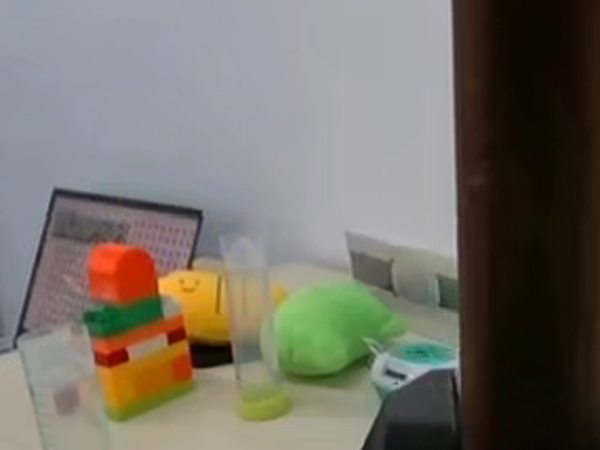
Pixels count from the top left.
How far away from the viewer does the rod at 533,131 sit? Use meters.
0.062 meters
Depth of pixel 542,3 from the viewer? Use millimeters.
62 millimeters
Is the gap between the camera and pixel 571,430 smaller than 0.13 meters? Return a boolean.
true
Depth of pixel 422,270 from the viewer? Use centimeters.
65.8 centimeters
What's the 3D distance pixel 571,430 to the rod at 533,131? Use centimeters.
2.4 centimeters
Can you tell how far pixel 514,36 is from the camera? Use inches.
2.5 inches
